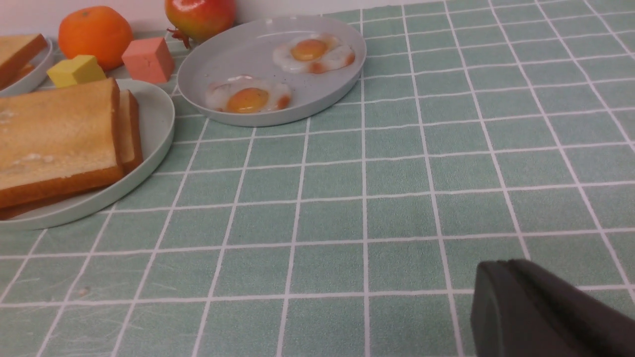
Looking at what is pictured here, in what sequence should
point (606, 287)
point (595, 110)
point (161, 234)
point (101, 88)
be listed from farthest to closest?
point (101, 88), point (595, 110), point (161, 234), point (606, 287)

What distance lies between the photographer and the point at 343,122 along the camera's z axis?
0.389 metres

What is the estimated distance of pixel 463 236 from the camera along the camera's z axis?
0.286m

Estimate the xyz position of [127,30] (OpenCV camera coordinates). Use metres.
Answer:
(-0.225, -0.177, 0.510)

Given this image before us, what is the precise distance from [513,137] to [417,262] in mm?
140

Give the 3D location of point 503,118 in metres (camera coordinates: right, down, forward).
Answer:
(0.142, -0.055, 0.364)

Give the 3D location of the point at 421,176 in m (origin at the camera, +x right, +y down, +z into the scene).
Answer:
(0.069, -0.007, 0.329)

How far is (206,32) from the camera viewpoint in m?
0.498

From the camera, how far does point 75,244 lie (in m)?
0.326

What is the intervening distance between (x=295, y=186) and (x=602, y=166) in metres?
0.216

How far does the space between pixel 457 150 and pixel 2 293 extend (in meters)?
0.335

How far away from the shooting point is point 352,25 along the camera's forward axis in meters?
0.519

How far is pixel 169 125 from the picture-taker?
404 mm

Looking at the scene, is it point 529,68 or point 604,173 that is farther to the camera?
point 529,68

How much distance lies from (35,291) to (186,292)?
0.351 ft

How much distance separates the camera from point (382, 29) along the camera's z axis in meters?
0.500

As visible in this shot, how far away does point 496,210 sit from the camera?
0.297 m

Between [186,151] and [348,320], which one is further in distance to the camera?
[186,151]

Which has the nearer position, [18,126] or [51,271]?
[51,271]

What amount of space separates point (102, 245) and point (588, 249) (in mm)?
319

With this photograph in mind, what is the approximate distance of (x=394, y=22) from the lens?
0.509m

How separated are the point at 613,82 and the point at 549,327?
14.68 inches

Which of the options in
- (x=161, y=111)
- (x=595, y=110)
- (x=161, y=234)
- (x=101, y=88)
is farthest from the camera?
(x=161, y=111)
